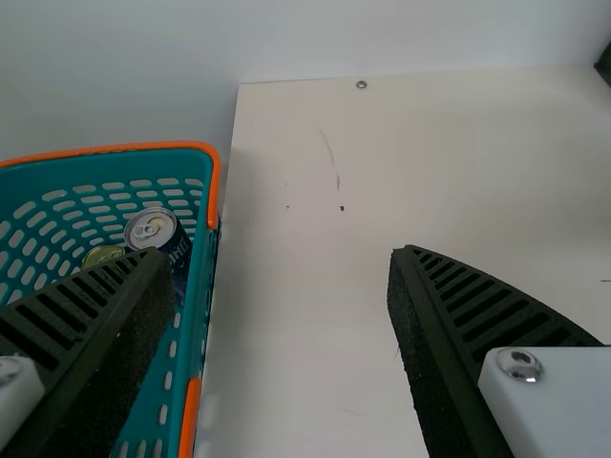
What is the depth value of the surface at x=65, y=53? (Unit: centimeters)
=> 48.3 centimeters.
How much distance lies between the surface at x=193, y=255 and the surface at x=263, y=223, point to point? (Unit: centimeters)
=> 11.0 centimeters.
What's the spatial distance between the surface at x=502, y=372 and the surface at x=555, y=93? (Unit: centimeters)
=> 53.5 centimeters.
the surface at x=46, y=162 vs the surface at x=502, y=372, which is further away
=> The surface at x=46, y=162.
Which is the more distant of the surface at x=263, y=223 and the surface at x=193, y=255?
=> The surface at x=263, y=223.
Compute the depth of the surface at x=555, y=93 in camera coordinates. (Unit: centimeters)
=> 47.5 centimeters.
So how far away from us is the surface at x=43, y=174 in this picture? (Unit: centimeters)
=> 41.9 centimeters.
